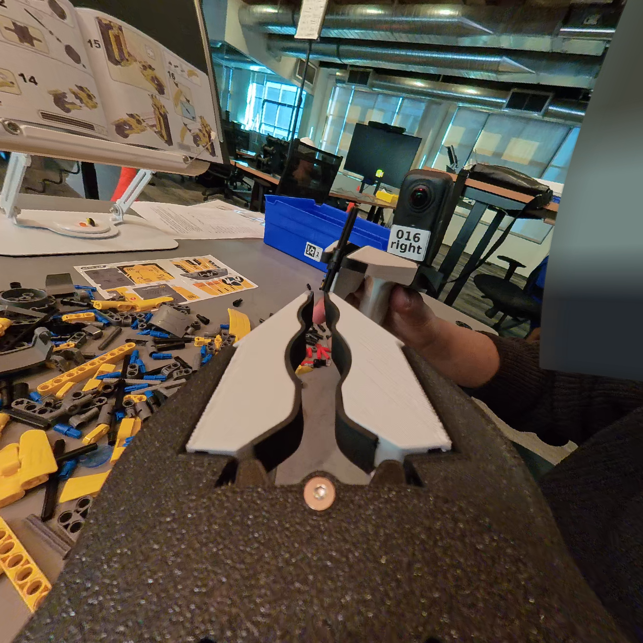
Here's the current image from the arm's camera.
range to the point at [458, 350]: 31.6 centimeters
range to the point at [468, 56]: 395.0 centimeters
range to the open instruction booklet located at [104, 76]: 31.3 centimeters
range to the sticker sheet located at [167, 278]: 37.8 centimeters
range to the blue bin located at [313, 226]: 54.8 centimeters
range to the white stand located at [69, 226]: 39.5 centimeters
